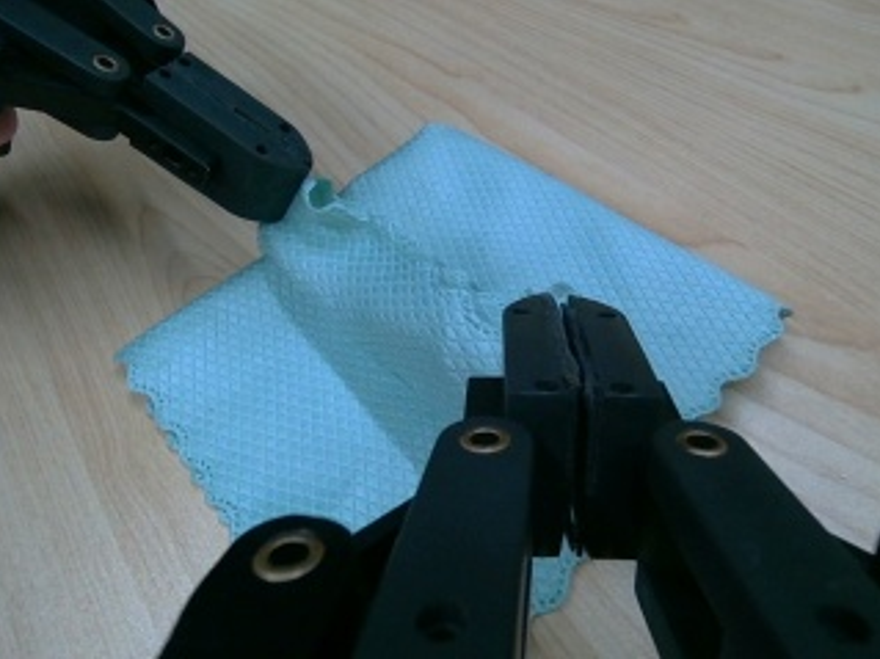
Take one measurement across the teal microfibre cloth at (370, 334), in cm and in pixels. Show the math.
Real size ≈ 14.7 cm
Edge pixels: (150, 407), (661, 239)
Size in the image = √((661 − 150)² + (407 − 239)²) = 538 px
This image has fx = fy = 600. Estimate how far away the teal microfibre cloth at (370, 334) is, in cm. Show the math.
Distance = focal length × real size / size in the image = 600 × 14.7 / 538 = 16.4 cm
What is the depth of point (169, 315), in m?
0.172
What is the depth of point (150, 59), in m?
0.153
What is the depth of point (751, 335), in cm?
14.7
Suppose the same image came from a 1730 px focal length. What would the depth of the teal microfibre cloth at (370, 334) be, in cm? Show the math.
Distance = focal length × real size / size in the image = 1730 × 14.7 / 538 = 47.3 cm
